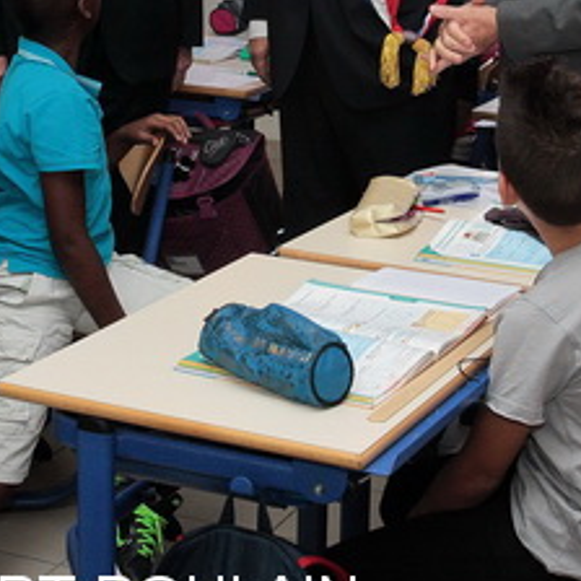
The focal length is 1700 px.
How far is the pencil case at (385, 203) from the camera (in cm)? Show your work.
Edges: (350, 216), (420, 216)
Actual size ≈ 12.3 cm
Apparent size = 420 − 350 = 70 px
Depth = focal length × actual size / apparent size = 1700 × 12.3 / 70 = 298.7 cm
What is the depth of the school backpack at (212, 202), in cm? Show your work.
Edges: (207, 128), (206, 274)
Actual size ≈ 34.6 cm
Apparent size = √((207 − 206)² + (274 − 128)²) = 146 px
Depth = focal length × actual size / apparent size = 1700 × 34.6 / 146 = 402.9 cm
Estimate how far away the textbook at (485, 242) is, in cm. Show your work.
Edges: (427, 244), (551, 257)
Actual size ≈ 20.7 cm
Apparent size = √((551 − 427)² + (257 − 244)²) = 125 px
Depth = focal length × actual size / apparent size = 1700 × 20.7 / 125 = 281.5 cm
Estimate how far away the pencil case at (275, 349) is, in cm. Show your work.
Edges: (203, 321), (353, 384)
Actual size ≈ 20.1 cm
Apparent size = √((353 − 203)² + (384 − 321)²) = 163 px
Depth = focal length × actual size / apparent size = 1700 × 20.1 / 163 = 209.6 cm
